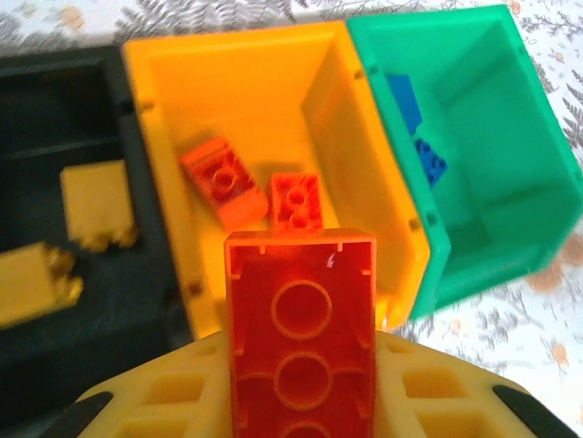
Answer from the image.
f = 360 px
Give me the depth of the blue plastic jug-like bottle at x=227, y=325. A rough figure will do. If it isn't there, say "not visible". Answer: not visible
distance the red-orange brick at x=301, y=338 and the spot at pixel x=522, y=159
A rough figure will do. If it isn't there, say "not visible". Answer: 240 mm.
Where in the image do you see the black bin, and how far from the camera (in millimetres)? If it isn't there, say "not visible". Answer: x=56, y=63, 159 mm
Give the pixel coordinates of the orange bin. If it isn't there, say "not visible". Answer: x=238, y=41
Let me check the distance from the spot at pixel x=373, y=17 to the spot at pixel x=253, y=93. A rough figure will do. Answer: 84 mm.
